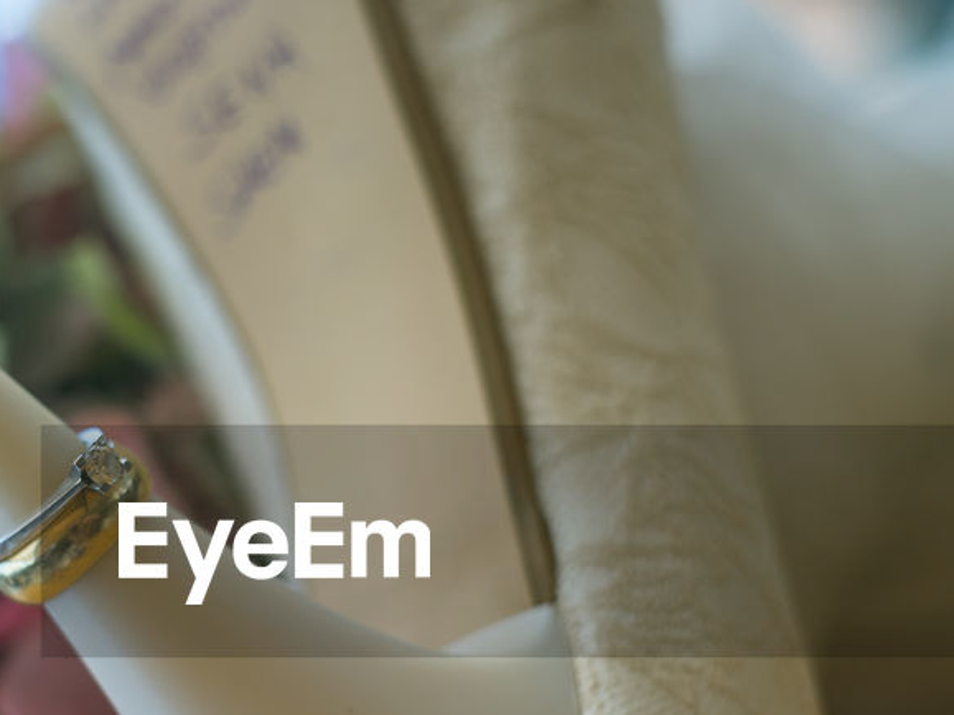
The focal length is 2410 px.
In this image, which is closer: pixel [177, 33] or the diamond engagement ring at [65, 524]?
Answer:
the diamond engagement ring at [65, 524]
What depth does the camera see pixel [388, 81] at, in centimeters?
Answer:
approximately 31.6 cm
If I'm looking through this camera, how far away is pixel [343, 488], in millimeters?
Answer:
approximately 315 mm
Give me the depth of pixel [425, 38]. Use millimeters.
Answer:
approximately 318 mm
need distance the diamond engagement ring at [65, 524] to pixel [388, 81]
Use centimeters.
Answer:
approximately 10.7 cm
